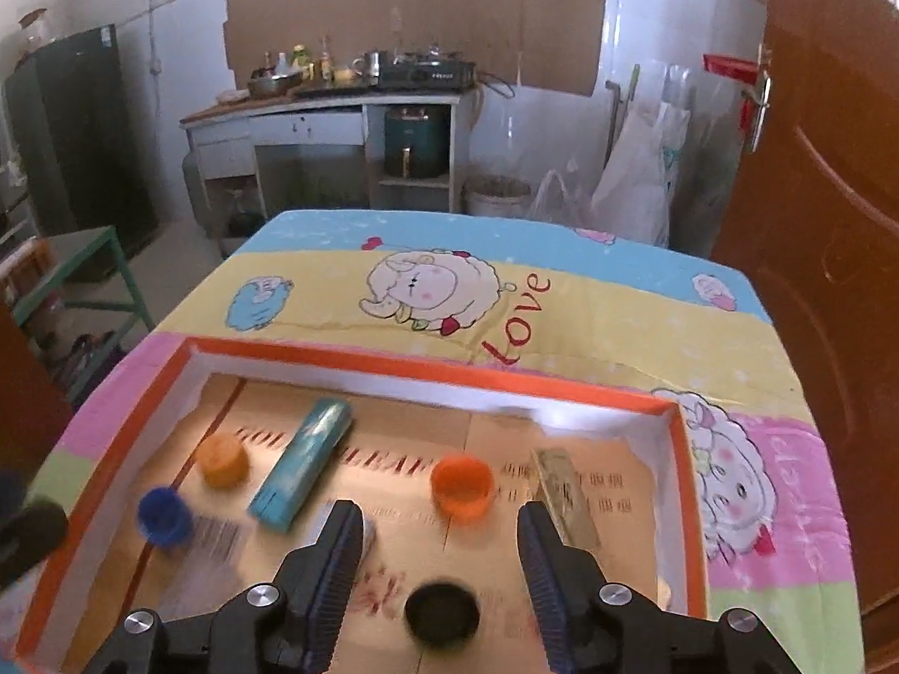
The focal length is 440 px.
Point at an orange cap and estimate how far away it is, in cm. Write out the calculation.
Position in the image: (460, 478)
Opposite edges: (462, 455), (462, 520)
Size in pixels = 520 - 455 = 65 px
Actual size: about 3.1 cm
Depth = focal length * actual size / size in pixels = 440 * 3.1 / 65 = 21.0 cm
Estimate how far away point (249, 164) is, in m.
1.473
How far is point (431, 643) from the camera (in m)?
0.151
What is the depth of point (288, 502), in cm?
18.6
